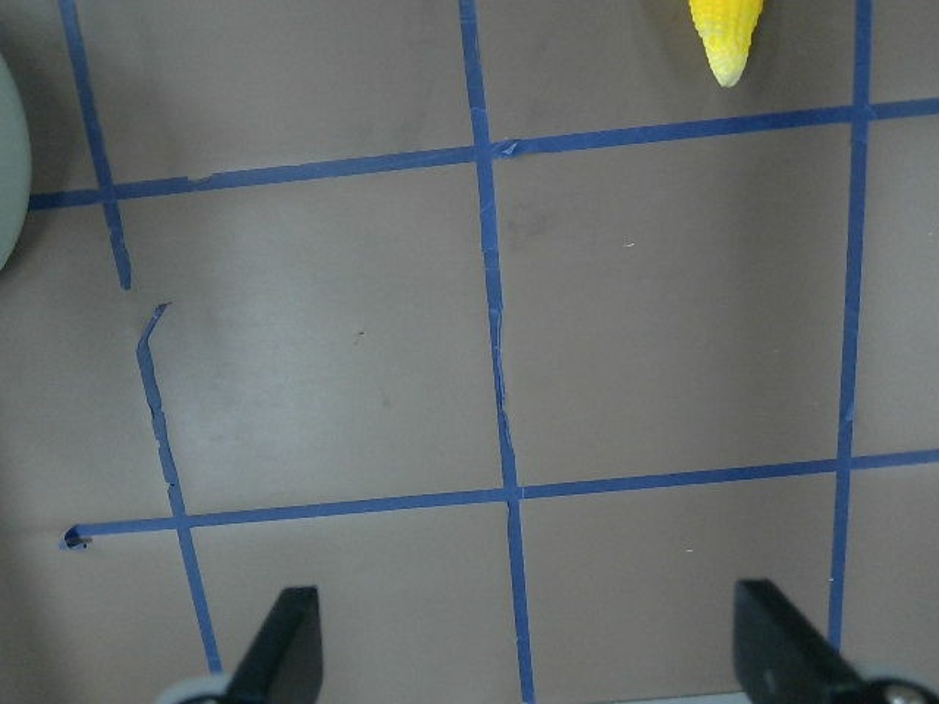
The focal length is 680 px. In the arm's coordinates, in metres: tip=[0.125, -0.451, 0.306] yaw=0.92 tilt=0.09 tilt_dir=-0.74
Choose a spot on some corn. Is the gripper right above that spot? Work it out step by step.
Corn: at (728, 43)
Spot straight below the gripper: (496, 347)
Error right in the image ≈ 0.134 m
Error up in the image ≈ 0.184 m
Image right, in the arm's axes = (cos(yaw), sin(yaw)) = (cos(0.92), sin(0.92)) = (0.606, 0.796)
Image up, in the arm's axes = (-sin(yaw), cos(yaw)) = (-0.796, 0.606)
Move = error right * image right + error up * image up = 0.134 * (0.606, 0.796) + 0.184 * (-0.796, 0.606) = (-0.065, 0.218) m
New position = tip + move = (0.125, -0.451) + (-0.065, 0.218) = (0.060, -0.233) m
Length of the move = sqrt((-0.065)^2 + 0.218^2) = 0.227 m
Lined up (within 0.02 m)? 0.227 >= 0.02, so no
